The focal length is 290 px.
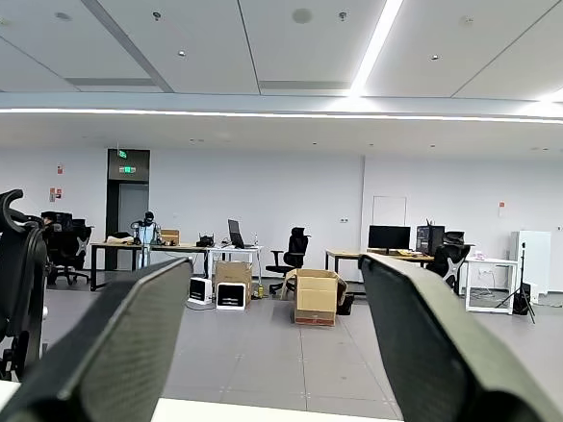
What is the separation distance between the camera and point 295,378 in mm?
1657

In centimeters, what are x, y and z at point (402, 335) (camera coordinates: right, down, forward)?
(2.9, 3.0, 6.8)

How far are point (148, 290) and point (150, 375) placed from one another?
19 mm

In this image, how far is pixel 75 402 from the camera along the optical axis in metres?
0.046

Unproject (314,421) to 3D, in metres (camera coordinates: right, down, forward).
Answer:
(0.042, 0.270, 0.358)

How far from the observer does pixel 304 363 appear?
71.61 inches

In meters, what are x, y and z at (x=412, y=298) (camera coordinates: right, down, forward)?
(0.030, 0.020, 0.066)

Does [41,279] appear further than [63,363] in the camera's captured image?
Yes

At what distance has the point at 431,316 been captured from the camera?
0.196 feet

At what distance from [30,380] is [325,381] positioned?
6.112 ft

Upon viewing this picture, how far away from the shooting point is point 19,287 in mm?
923

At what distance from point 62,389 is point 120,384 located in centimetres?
1.3

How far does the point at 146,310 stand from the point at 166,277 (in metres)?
0.011

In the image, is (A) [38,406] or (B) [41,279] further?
(B) [41,279]

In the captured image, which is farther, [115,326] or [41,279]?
[41,279]

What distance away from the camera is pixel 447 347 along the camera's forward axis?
0.054 metres

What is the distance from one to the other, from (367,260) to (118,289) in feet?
0.225

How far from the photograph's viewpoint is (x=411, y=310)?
0.215ft

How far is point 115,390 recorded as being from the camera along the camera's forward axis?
0.055m

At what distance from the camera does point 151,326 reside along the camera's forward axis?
0.224ft
